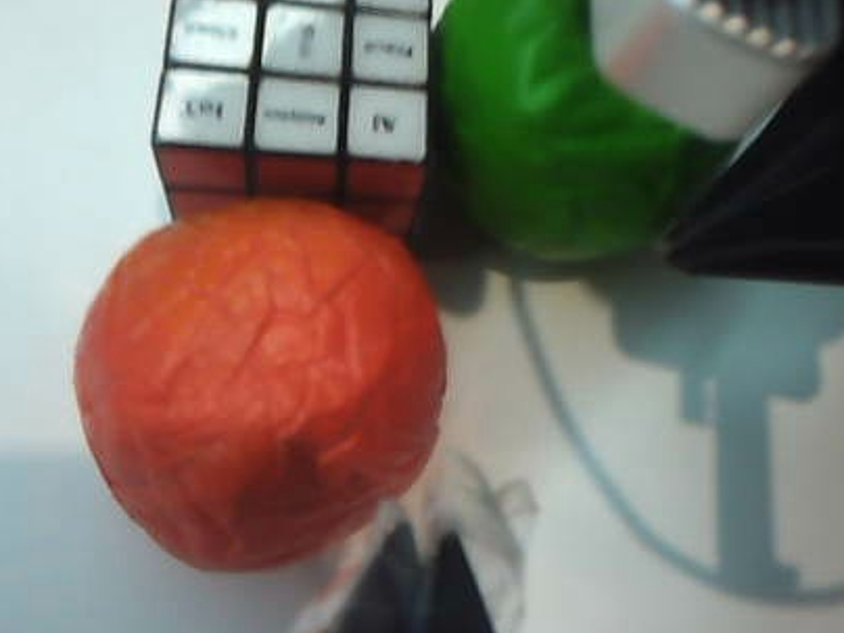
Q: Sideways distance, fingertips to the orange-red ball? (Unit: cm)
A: 3.5 cm left
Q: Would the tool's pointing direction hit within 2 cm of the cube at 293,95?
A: no
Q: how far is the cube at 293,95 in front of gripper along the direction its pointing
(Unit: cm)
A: 12.0 cm
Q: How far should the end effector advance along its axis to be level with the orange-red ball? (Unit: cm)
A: 6.6 cm
